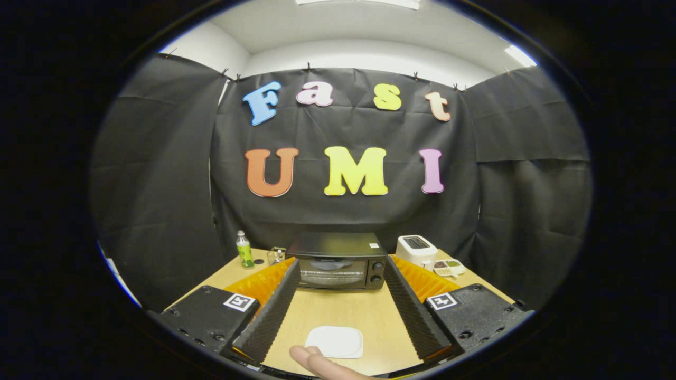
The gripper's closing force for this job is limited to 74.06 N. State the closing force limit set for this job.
74.06 N
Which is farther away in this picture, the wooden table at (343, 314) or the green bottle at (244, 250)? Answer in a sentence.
The green bottle sits farther back.
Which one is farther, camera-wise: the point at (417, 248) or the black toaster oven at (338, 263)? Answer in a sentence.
The point at (417, 248) is farther.
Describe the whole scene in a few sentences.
A fisheye view shows a light wooden table with a black toaster oven at the back, a green bottle to the left and a white device to the right. Black curtains hang behind it, with colorful letters spelling "Fast UMI". The gripper's two jaws reach in from the sides, and a hand is near a white object at the front of the table.
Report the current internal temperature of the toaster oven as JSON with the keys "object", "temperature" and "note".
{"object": "toaster oven", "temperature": null, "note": "The temperature can't be told from the photo."}
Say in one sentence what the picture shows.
A gripper's wide-angle camera looks over a wooden table with a toaster oven on it, in front of black curtains decorated with colorful letters.
